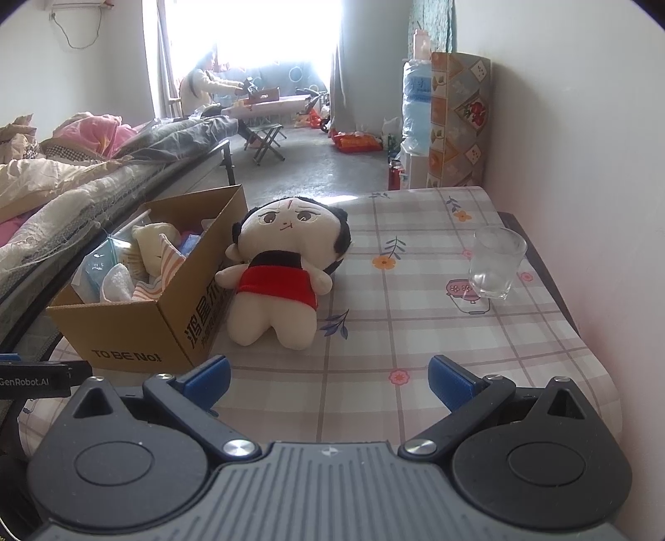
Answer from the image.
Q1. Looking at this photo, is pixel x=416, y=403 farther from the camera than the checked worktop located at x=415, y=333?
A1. no

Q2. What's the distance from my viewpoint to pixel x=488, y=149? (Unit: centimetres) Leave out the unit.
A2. 90.2

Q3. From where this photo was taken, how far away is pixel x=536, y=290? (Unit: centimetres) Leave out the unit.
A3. 38.3

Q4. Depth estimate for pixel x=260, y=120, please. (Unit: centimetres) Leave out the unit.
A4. 247.3

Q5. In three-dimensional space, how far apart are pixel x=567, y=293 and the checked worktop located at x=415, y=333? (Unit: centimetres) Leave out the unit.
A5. 45.5

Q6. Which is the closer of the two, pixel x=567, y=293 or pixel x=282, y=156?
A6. pixel x=567, y=293

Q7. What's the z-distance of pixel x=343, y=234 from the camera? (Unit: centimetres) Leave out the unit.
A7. 38.3

